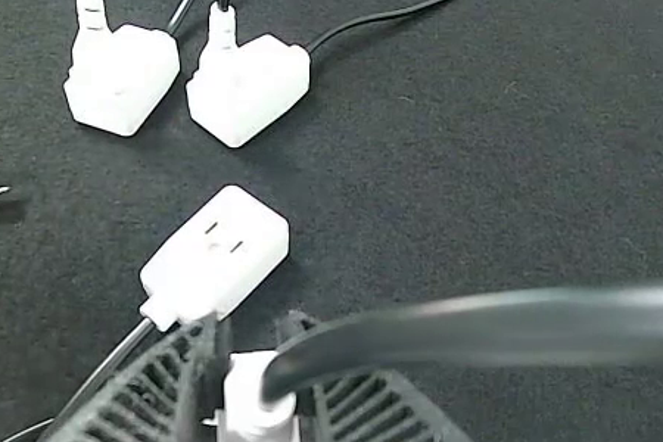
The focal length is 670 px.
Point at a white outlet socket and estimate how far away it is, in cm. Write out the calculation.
Position in the image: (218, 251)
Opposite edges: (152, 323), (267, 208)
Span in pixels = √((267 - 152)² + (323 - 208)²) = 163 px
Real span ≈ 5.5 cm
Depth = focal length · real span / span in pixels = 670 · 5.5 / 163 = 22.6 cm
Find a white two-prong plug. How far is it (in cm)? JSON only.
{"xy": [257, 433], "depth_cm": 11.1}
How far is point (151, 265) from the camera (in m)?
0.22
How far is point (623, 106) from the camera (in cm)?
28.8
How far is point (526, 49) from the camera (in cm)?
30.8
